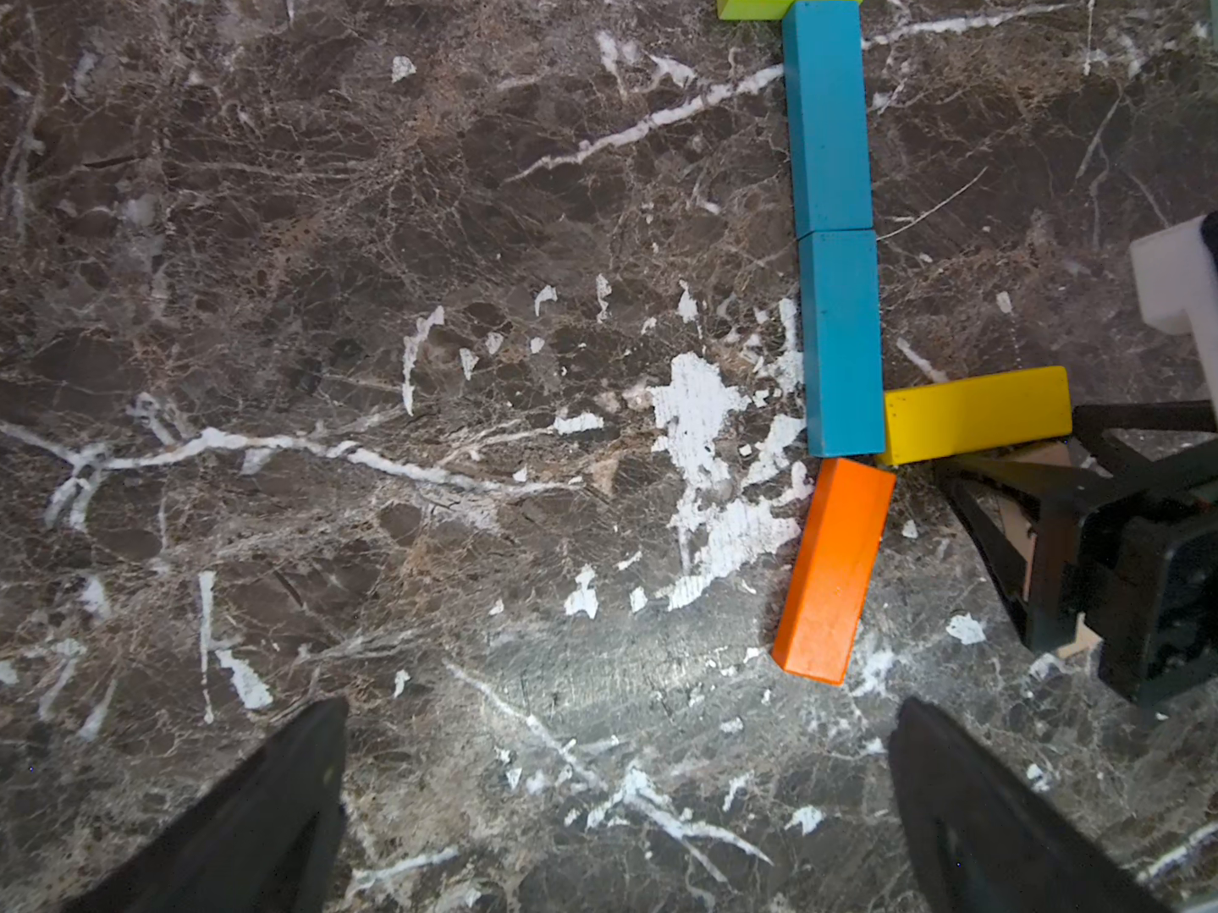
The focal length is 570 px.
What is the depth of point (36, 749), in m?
0.214
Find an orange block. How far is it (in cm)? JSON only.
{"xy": [856, 489], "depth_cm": 24.8}
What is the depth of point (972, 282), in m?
0.270
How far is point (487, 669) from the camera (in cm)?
23.9
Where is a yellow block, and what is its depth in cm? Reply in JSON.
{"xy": [1008, 408], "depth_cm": 25.3}
